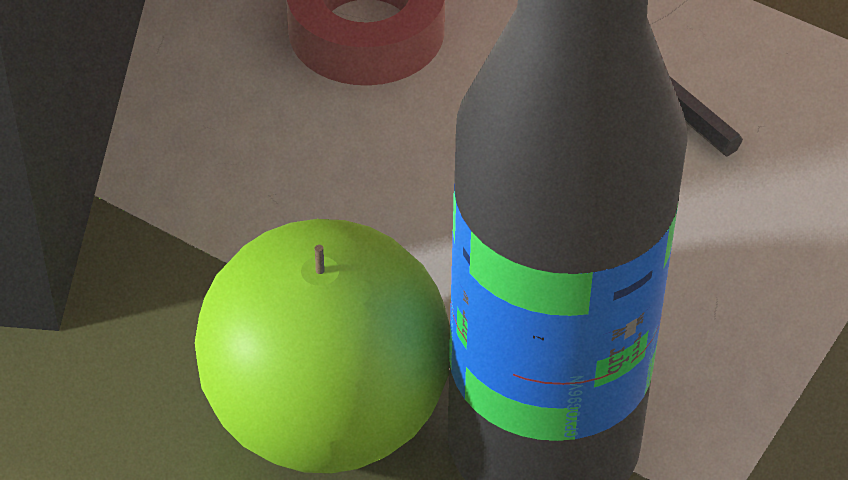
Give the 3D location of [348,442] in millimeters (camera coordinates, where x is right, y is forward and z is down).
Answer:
(-22, 600, 58)

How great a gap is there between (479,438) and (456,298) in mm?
52

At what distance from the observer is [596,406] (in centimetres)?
58.8

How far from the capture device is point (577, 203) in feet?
1.71

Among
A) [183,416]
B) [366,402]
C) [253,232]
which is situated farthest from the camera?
[253,232]

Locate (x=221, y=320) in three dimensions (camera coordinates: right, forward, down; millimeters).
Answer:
(-58, 602, 23)

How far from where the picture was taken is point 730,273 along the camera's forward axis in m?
0.69

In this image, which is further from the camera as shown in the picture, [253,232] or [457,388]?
[253,232]

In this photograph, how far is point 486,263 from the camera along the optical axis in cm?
55.1

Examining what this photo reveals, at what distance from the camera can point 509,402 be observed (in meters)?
0.59

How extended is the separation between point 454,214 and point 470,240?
0.01m

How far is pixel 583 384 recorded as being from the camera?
0.58m

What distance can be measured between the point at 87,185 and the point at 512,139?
22.4cm

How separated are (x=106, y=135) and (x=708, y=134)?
8.18 inches

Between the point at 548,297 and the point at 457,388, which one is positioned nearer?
the point at 548,297

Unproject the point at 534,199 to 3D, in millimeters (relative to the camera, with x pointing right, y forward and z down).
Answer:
(28, 523, -10)

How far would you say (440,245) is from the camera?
27.42 inches

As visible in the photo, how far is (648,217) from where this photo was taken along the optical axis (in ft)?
1.75

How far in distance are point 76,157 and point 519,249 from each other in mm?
198

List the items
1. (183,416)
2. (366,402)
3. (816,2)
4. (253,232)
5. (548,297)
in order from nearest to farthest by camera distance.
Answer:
(548,297), (366,402), (183,416), (253,232), (816,2)

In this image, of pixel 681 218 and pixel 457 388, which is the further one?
pixel 681 218

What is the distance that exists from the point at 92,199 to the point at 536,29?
0.25 metres

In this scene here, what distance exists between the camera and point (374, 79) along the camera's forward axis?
0.74m
